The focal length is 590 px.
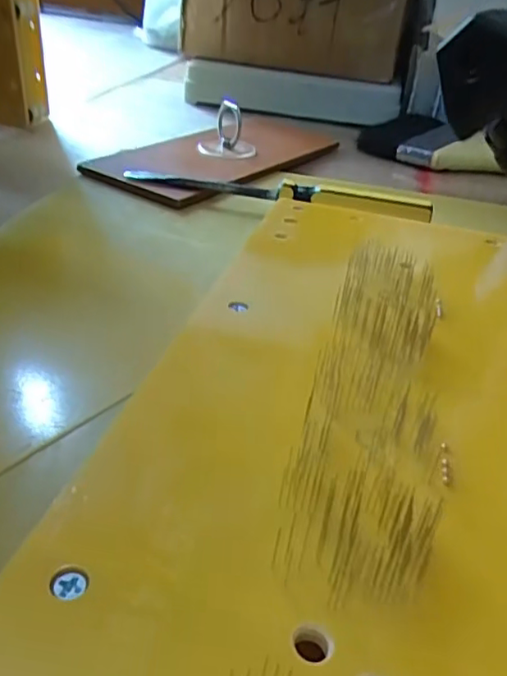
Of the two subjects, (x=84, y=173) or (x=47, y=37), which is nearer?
(x=84, y=173)

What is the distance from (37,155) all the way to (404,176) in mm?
261

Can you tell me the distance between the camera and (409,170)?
0.438m

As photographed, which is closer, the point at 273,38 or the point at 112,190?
the point at 112,190

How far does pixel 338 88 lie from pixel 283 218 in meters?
0.330

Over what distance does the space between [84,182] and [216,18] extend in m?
0.254

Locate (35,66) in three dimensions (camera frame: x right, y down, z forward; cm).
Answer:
(-16.6, -20.7, 44.6)

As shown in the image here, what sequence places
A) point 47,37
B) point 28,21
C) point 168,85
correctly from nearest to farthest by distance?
point 28,21 → point 168,85 → point 47,37

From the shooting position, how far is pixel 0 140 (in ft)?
1.355

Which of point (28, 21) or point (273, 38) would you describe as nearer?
point (28, 21)

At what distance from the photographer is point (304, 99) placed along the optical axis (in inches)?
20.06

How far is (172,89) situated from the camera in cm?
56.4

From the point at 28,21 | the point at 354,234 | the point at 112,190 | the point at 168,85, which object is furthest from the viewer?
the point at 168,85

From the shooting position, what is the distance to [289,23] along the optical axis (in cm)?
49.4

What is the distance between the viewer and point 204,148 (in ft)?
1.299

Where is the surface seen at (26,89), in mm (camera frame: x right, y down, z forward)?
(-166, -182, 426)

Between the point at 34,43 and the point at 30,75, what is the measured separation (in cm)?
2.4

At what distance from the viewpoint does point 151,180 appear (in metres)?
0.334

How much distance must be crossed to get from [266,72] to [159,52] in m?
0.280

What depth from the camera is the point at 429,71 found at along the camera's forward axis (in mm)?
500

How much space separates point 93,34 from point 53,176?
0.552 m

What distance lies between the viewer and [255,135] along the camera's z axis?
1.455 ft

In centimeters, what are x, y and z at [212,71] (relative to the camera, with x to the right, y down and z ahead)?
(-3.6, -23.6, 52.2)
